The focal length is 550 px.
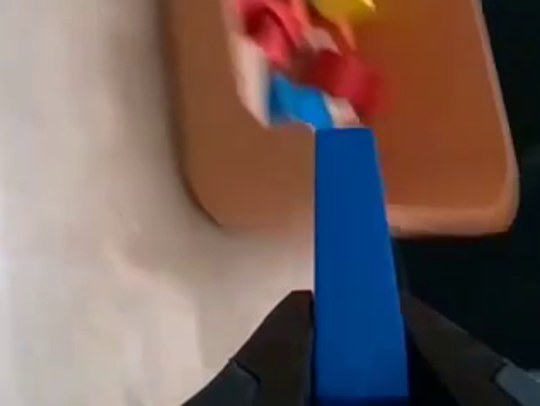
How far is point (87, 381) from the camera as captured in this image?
256 millimetres

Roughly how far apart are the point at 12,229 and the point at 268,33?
0.193m

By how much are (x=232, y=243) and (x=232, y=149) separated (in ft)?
0.254

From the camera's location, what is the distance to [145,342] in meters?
0.280

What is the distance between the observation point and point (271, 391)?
0.065 meters

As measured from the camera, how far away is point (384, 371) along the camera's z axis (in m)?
0.079

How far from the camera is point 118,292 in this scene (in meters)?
0.277

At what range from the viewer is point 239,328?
0.322m

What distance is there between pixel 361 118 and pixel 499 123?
101 mm

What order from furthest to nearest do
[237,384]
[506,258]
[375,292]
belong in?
[506,258], [375,292], [237,384]

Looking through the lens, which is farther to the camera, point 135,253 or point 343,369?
point 135,253

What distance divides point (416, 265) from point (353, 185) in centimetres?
149.4

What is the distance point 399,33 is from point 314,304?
0.353m

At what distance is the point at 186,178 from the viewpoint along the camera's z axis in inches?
12.67

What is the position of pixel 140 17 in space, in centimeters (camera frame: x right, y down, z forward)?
(-7.5, -10.8, 32.7)

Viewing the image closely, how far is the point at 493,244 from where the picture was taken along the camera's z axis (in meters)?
1.371

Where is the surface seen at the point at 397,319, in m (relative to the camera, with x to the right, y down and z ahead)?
(0.020, 0.018, 0.086)

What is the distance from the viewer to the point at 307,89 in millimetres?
366

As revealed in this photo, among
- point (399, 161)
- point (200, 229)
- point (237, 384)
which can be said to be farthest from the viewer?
point (399, 161)

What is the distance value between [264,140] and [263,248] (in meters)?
0.112

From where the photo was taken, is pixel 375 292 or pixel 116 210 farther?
pixel 116 210

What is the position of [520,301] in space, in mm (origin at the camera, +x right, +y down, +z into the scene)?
(620, 242, 1329)

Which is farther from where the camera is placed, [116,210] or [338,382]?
[116,210]
